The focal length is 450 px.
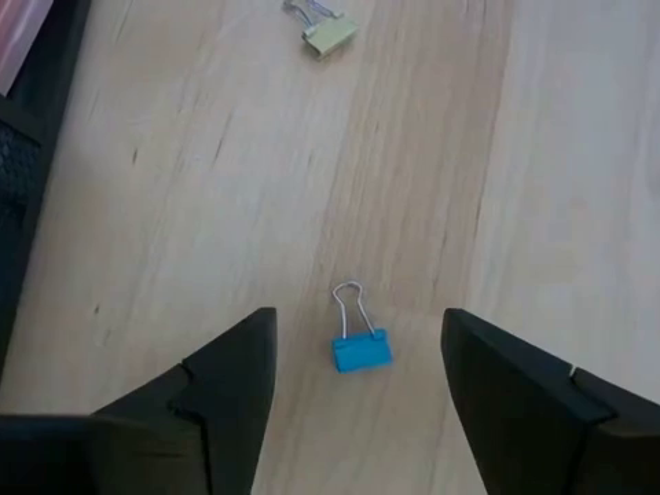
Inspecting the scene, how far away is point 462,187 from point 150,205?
0.324 feet

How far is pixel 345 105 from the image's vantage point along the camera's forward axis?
0.15 m

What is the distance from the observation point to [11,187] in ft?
0.38

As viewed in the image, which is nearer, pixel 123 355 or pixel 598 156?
pixel 123 355

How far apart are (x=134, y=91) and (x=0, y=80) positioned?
0.04 meters

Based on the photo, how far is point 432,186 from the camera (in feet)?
0.48

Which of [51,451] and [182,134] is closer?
[51,451]

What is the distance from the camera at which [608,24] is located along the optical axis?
164 millimetres

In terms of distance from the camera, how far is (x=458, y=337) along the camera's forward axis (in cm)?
9.0

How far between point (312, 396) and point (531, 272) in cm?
8.0

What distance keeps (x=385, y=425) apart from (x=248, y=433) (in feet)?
0.22

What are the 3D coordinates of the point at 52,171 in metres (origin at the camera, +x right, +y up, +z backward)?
(-0.084, 0.023, -0.130)

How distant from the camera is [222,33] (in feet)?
0.47

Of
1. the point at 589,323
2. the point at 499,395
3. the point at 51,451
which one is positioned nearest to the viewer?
the point at 51,451

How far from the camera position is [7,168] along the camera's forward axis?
0.376 feet

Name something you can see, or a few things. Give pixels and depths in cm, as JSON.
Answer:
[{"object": "blue binder clip", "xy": [360, 348], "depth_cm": 12.9}, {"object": "yellow clip", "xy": [329, 32], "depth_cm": 14.7}]

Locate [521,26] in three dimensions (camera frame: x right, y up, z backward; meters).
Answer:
(0.067, 0.077, -0.159)

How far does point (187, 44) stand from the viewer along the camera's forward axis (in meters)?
0.14
